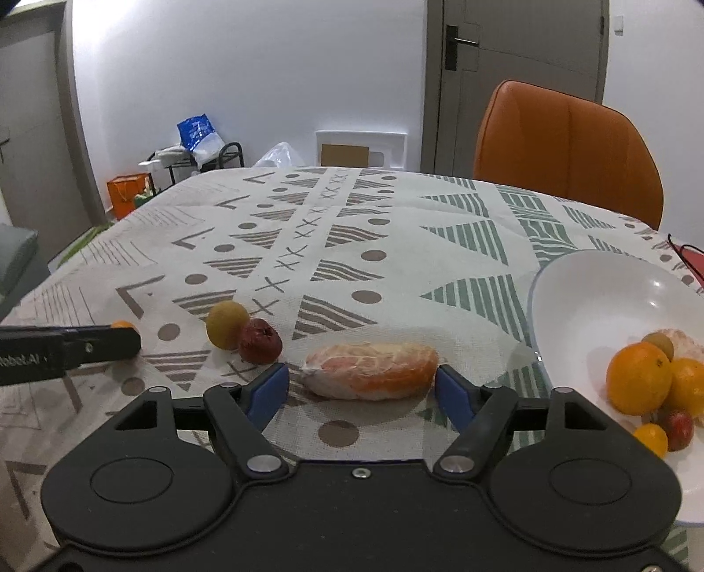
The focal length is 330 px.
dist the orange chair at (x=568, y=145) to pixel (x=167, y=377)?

Approximately 75.6 cm.

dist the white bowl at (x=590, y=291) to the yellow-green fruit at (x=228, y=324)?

Approximately 23.0 cm.

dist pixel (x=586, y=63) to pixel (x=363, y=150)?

Approximately 122.9 cm.

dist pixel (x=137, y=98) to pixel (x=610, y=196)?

Approximately 251.3 cm.

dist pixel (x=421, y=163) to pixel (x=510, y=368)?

Approximately 152.6 cm.

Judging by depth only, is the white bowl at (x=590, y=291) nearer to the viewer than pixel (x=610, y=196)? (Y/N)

Y.

